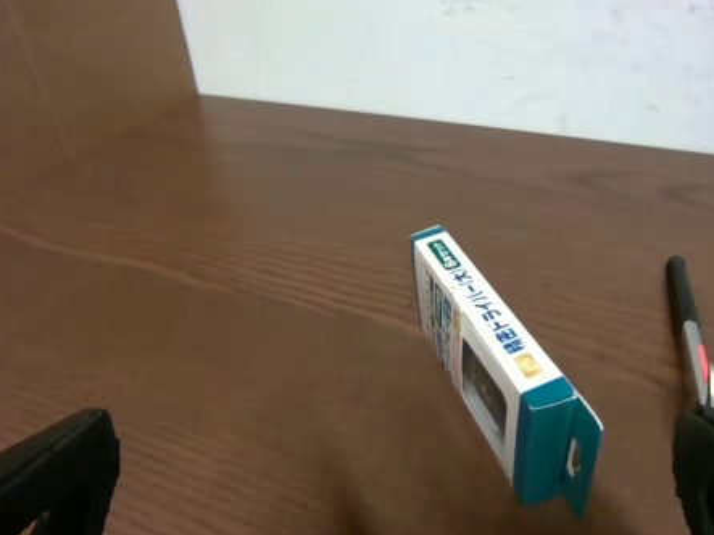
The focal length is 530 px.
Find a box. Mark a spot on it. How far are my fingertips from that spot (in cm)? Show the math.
Where the fingertips would meet: pixel (409, 434), depth ≈ 9.5 cm
Box: pixel (534, 416), depth ≈ 20.6 cm
Ahead = object depth - fingertip depth = 20.6 - 9.5 = 11.1 cm
Right of the fingertips ≈ 4.8 cm
Down from the fingertips ≈ 3.2 cm
Straight-line distance = √(ahead² + right² + down²) = √(11.1² + 4.8² + 3.2²) = 12.5 cm
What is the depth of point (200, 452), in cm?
27.5
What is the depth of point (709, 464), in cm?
7.5
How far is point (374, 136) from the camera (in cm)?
60.7
